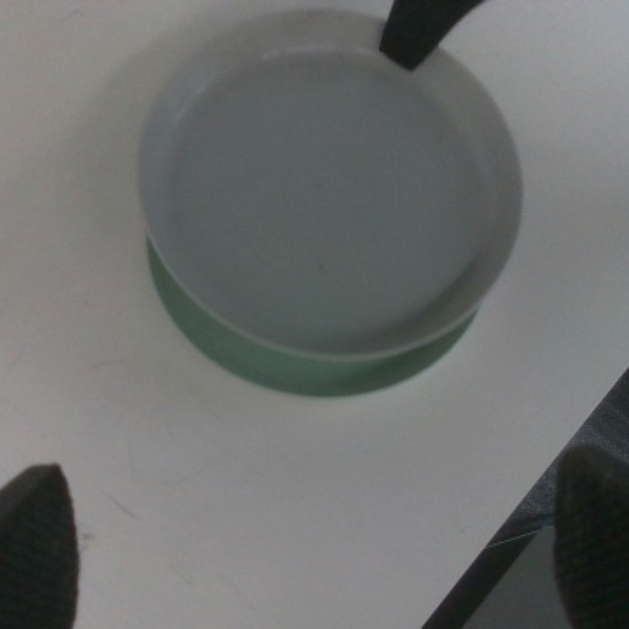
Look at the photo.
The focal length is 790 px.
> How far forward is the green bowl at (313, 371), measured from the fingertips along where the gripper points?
25.5 cm
